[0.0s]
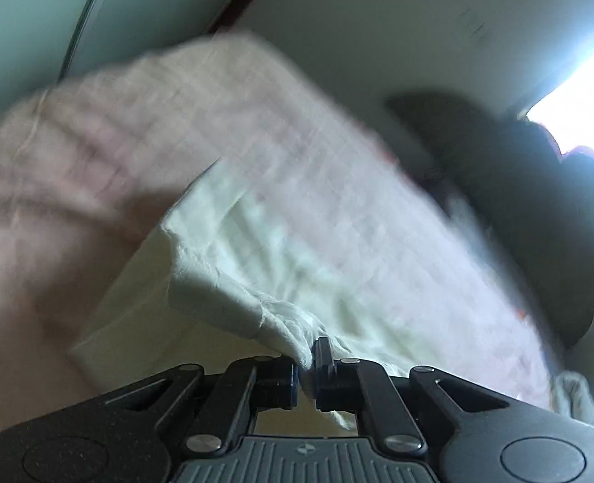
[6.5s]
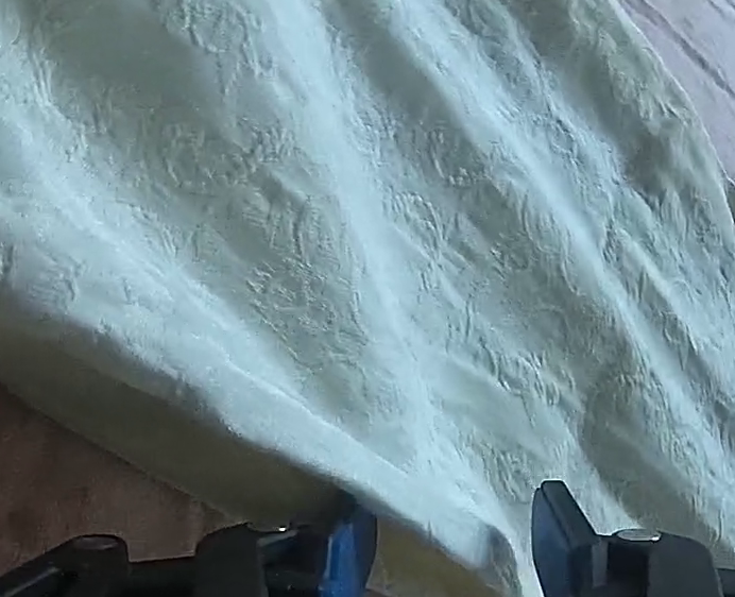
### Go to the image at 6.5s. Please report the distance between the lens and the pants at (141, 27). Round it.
About 0.13 meters from the camera.

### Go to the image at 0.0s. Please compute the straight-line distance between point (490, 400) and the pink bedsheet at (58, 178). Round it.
~0.25 meters

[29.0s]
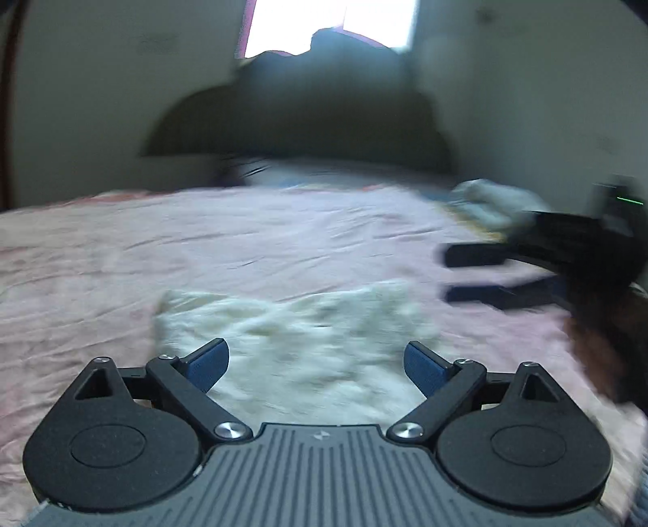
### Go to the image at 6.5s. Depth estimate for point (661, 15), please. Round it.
I'd say 0.31 meters.

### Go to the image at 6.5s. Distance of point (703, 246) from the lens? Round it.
Approximately 0.26 meters.

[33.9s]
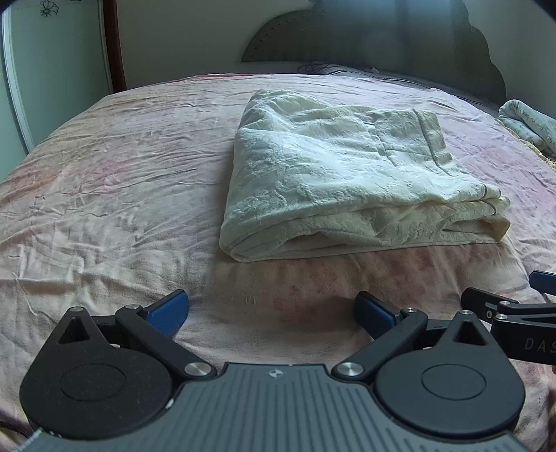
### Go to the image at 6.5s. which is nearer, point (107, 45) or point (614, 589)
It looks like point (614, 589) is nearer.

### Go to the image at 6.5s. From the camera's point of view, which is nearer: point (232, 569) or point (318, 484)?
Closer: point (232, 569)

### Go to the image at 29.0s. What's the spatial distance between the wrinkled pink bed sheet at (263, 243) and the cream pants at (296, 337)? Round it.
Roughly 0.25 meters.

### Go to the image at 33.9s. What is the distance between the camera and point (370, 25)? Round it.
1.03 meters from the camera.

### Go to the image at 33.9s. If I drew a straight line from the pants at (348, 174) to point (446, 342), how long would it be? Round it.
Roughly 0.12 meters.

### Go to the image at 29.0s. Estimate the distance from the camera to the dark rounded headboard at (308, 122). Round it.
About 1.37 meters from the camera.

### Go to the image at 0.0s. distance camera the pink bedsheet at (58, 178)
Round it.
About 0.18 meters.

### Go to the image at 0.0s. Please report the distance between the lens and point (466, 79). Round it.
Estimated at 1.15 meters.

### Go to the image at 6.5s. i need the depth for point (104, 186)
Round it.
Roughly 0.13 meters.

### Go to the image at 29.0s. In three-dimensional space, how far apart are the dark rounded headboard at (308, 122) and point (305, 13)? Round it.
I get 0.64 meters.

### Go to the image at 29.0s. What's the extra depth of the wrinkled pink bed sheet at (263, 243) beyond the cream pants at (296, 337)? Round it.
Estimated 0.22 meters.

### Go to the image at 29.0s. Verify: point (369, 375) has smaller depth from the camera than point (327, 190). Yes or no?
Yes.

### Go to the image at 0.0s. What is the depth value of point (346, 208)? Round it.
0.41 meters from the camera.

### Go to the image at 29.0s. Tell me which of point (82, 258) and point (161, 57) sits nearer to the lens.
Should be point (82, 258).

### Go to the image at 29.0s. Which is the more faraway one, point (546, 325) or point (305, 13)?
Point (305, 13) is the more distant one.

